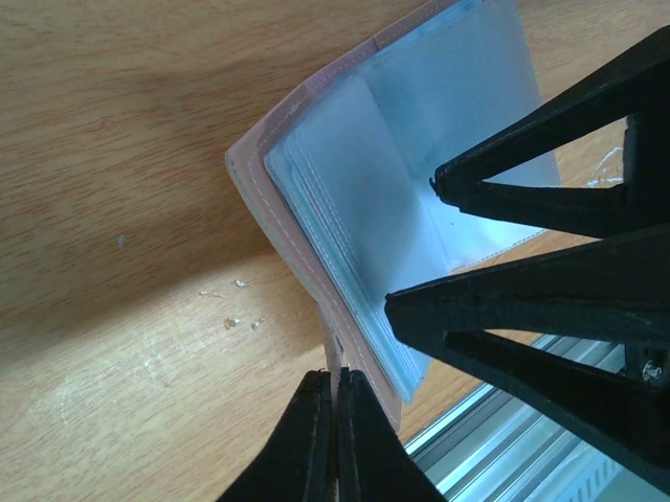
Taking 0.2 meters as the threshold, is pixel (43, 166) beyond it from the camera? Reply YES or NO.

NO

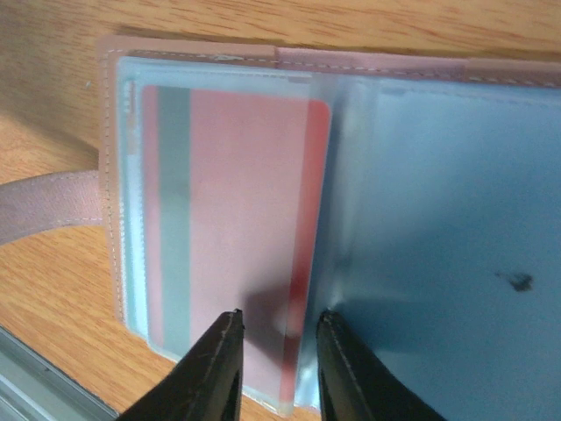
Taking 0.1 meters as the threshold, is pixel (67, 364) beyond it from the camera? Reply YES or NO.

YES

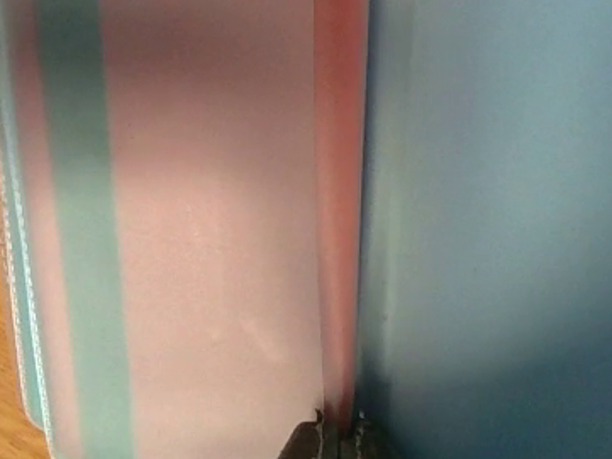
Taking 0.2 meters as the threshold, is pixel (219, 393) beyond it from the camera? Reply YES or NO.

NO

